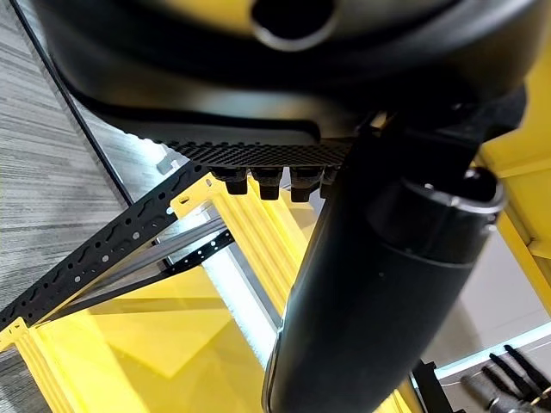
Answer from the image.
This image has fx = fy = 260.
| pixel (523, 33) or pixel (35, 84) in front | Pixel (523, 33). |
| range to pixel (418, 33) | 3.8 cm. |
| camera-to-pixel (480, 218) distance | 4.6 cm. |
